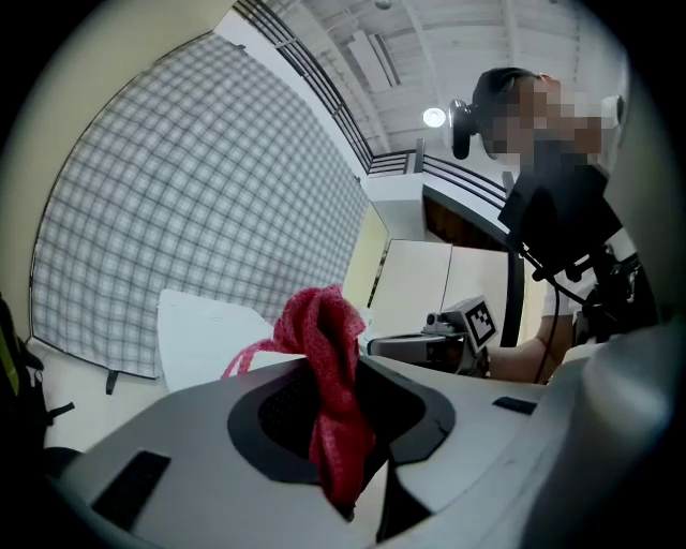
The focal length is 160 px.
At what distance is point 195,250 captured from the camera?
51.7cm

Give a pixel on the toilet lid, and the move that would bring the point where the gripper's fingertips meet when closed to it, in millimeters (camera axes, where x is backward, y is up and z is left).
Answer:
[209, 335], offset (-205, -102, 338)

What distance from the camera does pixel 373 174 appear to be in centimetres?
306.6

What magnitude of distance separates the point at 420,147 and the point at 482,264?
2710 millimetres

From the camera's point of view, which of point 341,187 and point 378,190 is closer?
point 341,187

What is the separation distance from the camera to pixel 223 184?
55.8 cm

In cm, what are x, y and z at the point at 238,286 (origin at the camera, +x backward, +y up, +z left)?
(-69.4, -7.2, 50.6)

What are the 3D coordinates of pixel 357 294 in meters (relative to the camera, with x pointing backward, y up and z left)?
(-1.782, -0.251, -0.148)

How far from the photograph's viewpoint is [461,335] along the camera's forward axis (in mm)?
168

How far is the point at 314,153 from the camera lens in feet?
3.055

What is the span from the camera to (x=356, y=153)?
277.0 centimetres

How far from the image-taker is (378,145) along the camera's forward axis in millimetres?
4186

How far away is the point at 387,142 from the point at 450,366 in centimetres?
568.5

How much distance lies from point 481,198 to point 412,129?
3214mm

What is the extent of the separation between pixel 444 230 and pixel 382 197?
1.571 meters

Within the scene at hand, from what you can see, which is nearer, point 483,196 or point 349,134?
point 483,196

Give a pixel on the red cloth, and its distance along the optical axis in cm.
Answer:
(333, 386), 8.9 cm

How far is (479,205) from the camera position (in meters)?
1.910

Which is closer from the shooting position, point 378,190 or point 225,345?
point 225,345
